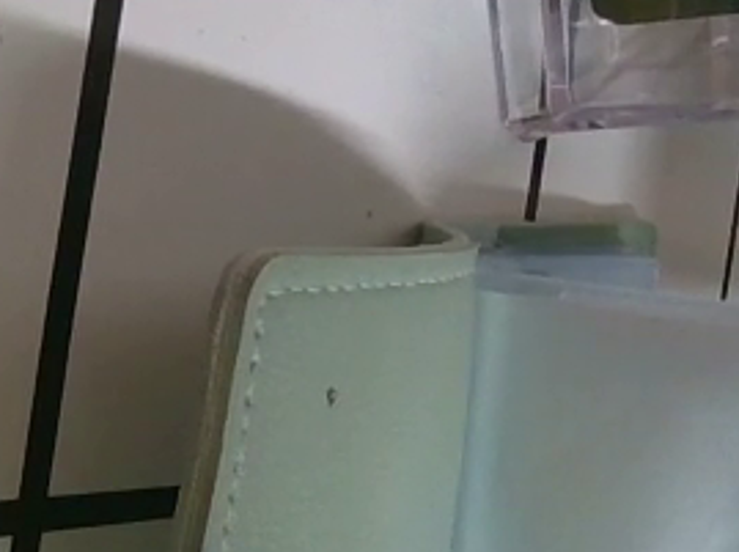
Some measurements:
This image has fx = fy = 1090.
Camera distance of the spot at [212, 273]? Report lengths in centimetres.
13.3 centimetres or so.
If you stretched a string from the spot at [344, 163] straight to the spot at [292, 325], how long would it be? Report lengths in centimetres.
Roughly 5.5 centimetres.
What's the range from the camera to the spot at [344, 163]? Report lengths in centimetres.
15.1 centimetres or so.
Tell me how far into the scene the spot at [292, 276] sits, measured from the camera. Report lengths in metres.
The spot at [292, 276] sits about 0.099 metres away.
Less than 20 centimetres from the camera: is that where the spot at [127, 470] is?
yes
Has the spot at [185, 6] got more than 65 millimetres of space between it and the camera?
yes
